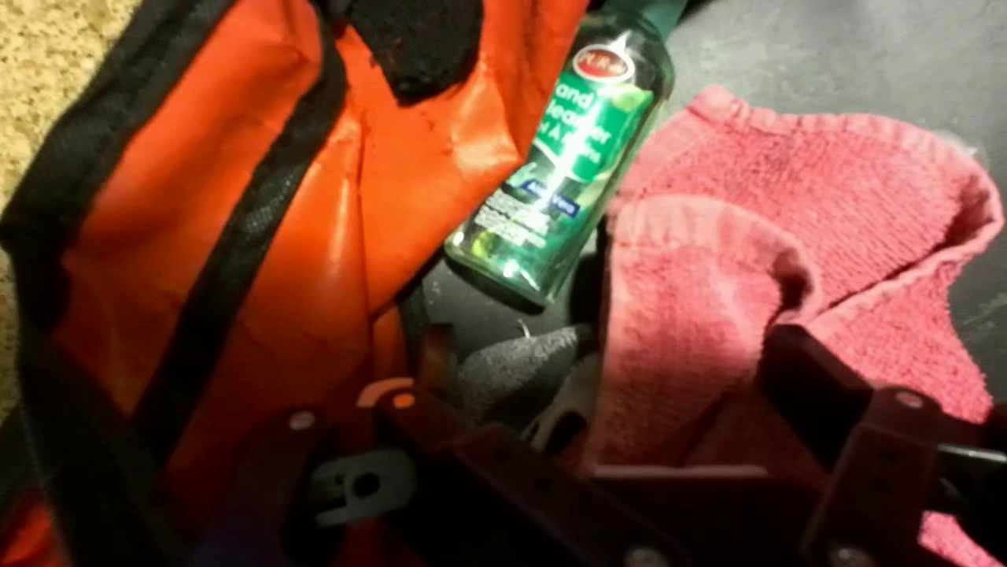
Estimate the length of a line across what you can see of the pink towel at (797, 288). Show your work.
Actual size ≈ 9.2 cm
Edges: (608, 276), (946, 298)
Apparent size = √((946 − 608)² + (298 − 276)²) = 339 px
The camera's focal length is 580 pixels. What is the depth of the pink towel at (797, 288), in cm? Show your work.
Distance from the camera = focal length × actual size / apparent size = 580 × 9.2 / 339 = 15.7 cm
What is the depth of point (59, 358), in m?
0.117
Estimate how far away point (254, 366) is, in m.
0.154
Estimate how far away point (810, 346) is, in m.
0.141
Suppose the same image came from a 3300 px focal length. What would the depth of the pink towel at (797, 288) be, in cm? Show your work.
Distance from the camera = focal length × actual size / apparent size = 3300 × 9.2 / 339 = 89.6 cm
